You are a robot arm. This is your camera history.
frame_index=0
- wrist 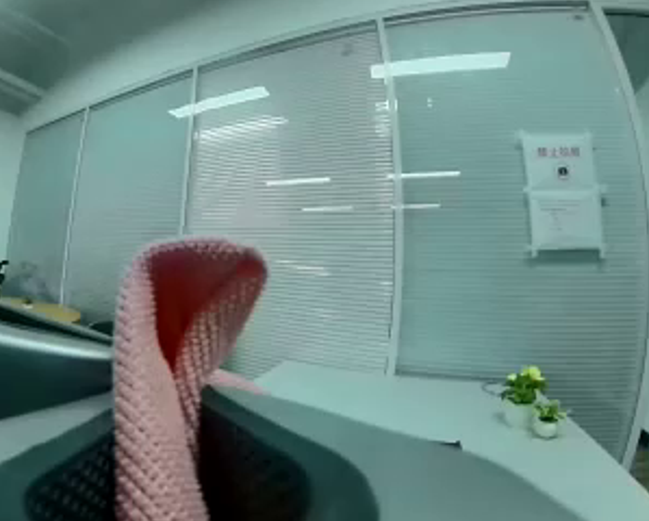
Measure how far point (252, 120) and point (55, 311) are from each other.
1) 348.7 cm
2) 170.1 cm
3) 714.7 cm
2) 170.1 cm
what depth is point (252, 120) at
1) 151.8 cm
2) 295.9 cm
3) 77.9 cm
1) 151.8 cm
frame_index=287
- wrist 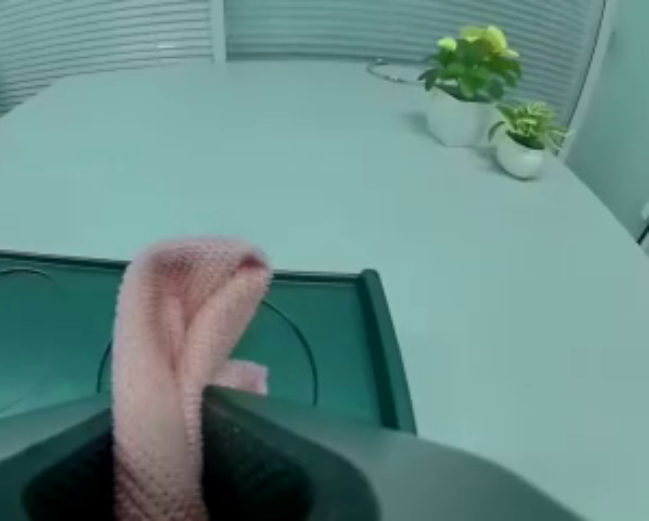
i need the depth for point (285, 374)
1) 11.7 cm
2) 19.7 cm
1) 11.7 cm
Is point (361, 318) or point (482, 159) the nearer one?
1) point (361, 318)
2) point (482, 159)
1) point (361, 318)
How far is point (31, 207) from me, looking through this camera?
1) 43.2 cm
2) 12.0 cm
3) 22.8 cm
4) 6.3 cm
3) 22.8 cm
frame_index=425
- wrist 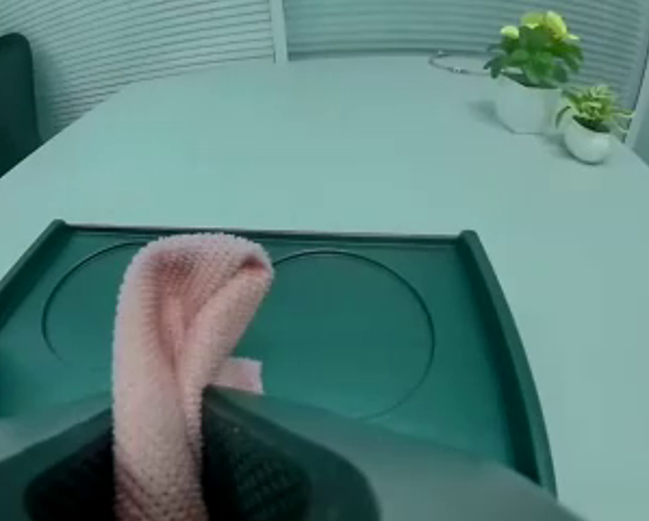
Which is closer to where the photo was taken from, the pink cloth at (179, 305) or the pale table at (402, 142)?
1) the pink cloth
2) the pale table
1) the pink cloth
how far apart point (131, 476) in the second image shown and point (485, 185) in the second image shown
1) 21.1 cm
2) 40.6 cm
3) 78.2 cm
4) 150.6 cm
2) 40.6 cm
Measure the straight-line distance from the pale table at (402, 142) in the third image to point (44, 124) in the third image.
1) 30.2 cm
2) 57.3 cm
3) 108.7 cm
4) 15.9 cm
3) 108.7 cm
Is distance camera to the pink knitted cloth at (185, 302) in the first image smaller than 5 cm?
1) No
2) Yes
1) No
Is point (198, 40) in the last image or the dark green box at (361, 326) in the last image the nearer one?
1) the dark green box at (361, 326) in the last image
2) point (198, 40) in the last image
1) the dark green box at (361, 326) in the last image
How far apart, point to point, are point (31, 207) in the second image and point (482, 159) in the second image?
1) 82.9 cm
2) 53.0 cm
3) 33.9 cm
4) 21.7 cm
2) 53.0 cm
